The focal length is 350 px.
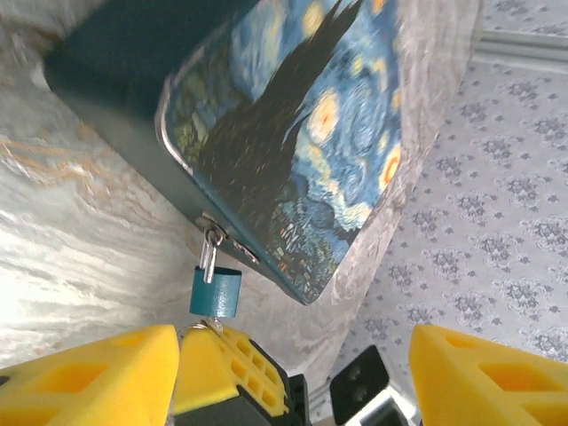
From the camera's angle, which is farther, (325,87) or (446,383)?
(325,87)

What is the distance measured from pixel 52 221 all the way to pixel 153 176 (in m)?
0.05

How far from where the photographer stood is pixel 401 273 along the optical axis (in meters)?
0.69

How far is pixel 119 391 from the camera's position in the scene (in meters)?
0.06

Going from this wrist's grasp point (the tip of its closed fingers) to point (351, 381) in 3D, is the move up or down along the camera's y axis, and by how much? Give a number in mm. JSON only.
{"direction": "down", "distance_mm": 66}

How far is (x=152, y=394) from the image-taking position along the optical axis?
0.08m

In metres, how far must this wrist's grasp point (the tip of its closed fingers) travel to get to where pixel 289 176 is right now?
0.07

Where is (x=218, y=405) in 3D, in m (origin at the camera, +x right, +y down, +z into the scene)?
(-0.034, 0.093, 0.167)

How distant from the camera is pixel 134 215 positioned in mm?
179

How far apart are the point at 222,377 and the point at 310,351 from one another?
0.36m

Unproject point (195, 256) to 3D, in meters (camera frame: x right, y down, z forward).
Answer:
(-0.061, 0.028, 0.229)

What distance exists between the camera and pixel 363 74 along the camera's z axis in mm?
160

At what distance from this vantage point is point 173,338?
3.60 inches

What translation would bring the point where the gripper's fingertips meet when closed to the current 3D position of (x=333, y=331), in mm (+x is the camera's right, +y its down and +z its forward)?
(71, 154, 466)

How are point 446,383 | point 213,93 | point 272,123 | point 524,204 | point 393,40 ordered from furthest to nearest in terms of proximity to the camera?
1. point 524,204
2. point 393,40
3. point 272,123
4. point 213,93
5. point 446,383

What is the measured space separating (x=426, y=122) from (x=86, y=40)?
1.697ft

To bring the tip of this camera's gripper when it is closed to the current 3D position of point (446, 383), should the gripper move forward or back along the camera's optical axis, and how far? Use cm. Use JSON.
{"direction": "back", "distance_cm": 2.0}

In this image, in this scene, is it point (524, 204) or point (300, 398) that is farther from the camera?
point (524, 204)

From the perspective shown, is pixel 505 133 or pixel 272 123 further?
pixel 505 133

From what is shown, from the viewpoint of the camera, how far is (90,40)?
0.12 m

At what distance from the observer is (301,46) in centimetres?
11.8

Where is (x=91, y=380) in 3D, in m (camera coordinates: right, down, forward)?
(-0.037, 0.032, 0.066)

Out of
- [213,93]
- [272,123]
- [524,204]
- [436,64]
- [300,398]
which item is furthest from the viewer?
[524,204]

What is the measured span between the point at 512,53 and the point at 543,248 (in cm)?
36.5

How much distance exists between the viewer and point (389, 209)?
0.55m

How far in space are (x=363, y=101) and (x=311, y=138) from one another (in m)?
0.04

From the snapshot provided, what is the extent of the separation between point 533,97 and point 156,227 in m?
0.72
